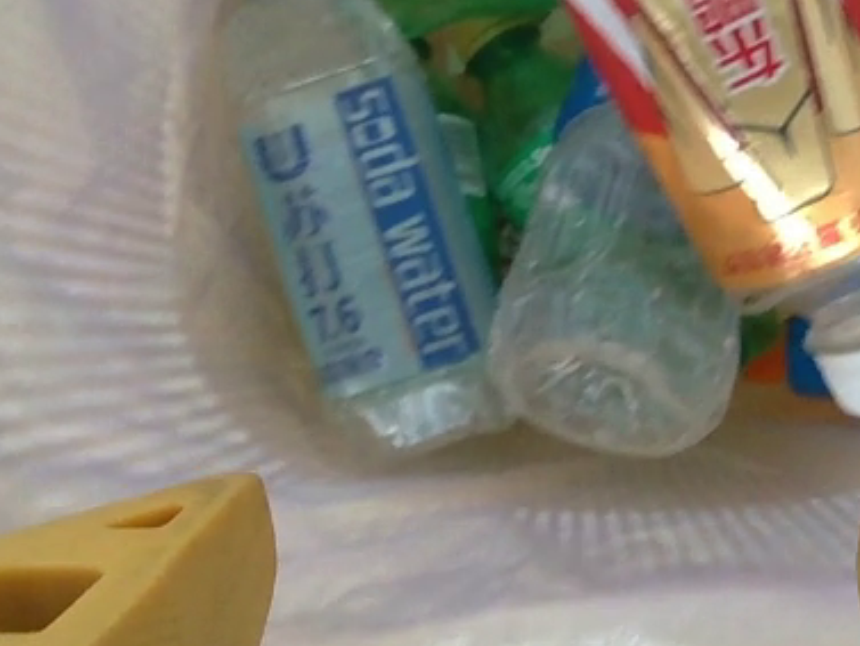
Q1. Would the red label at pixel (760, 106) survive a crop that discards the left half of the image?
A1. Yes

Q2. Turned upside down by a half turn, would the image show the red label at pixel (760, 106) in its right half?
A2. No

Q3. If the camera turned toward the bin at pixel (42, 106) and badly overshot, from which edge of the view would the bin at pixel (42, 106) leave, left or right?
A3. Right

